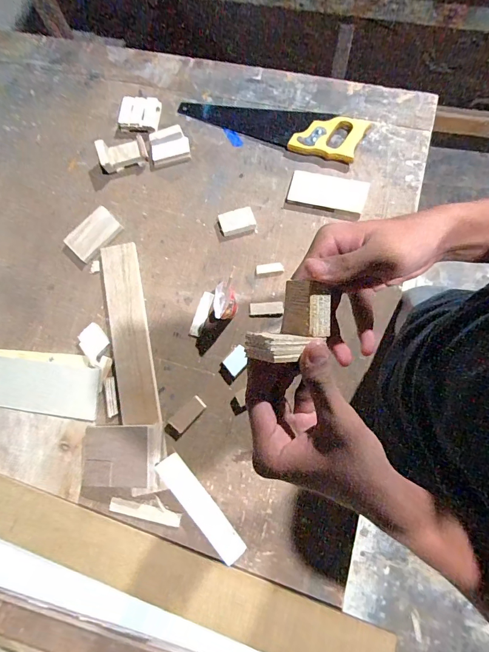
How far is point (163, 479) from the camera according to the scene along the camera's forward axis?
2.020ft

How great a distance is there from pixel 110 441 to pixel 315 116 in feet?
2.520

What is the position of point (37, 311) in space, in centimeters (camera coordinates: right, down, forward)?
(-43.0, -3.1, 73.1)

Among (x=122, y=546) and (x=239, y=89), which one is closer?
(x=122, y=546)

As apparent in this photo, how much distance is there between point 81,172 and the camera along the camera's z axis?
0.788 metres

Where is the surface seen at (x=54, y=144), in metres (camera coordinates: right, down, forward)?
(-0.435, -0.414, 0.807)

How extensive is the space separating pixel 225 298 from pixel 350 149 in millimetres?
399

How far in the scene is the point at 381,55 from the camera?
123.8cm

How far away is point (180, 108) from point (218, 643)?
1.026 meters

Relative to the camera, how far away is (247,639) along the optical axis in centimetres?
55.1

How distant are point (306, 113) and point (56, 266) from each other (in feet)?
2.032

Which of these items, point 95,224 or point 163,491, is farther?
point 95,224

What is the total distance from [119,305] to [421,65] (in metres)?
1.355

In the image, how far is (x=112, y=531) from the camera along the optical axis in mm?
613

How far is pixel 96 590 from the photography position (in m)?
0.598

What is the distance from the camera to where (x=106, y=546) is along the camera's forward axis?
0.603 metres

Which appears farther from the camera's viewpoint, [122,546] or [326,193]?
[326,193]

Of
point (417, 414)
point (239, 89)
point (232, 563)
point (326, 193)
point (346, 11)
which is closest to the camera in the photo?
point (417, 414)

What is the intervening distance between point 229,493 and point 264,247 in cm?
46.5

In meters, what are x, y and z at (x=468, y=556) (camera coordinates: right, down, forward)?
(0.157, 0.162, 0.248)

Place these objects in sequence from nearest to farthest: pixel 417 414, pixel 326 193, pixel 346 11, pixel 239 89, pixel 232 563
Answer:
pixel 417 414
pixel 232 563
pixel 326 193
pixel 239 89
pixel 346 11

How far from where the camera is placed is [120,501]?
0.632 m

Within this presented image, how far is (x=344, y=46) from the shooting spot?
4.056ft
